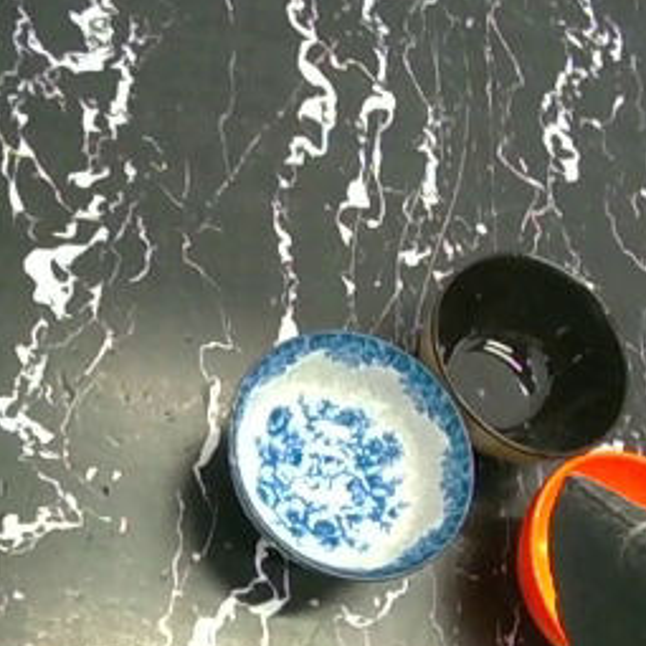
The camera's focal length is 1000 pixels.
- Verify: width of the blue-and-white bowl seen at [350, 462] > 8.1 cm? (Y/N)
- Y.
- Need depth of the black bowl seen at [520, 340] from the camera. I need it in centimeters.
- 53.9 cm from the camera.
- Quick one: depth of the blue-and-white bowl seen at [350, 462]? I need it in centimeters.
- Its depth is about 49.3 cm.
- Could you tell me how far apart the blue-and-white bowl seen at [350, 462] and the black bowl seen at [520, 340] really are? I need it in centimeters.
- ~12.3 cm
